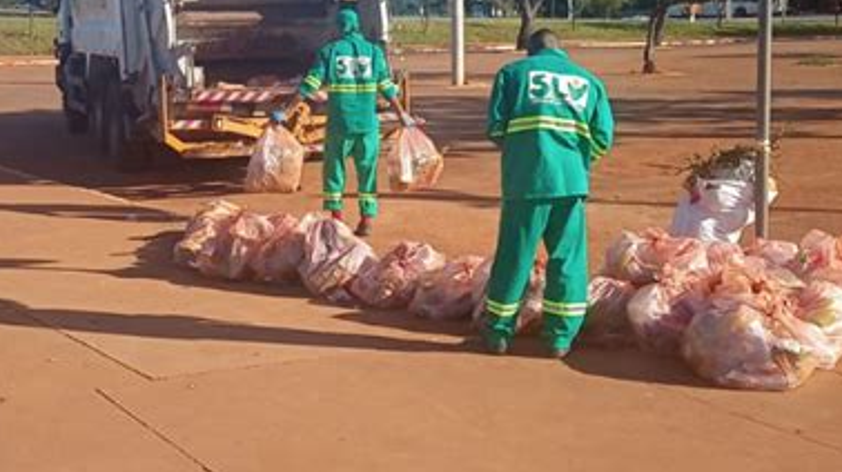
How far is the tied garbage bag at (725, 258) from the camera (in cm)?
625.4
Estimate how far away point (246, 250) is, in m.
7.54
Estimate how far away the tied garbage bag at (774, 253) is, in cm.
650.4
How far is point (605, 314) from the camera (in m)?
6.13
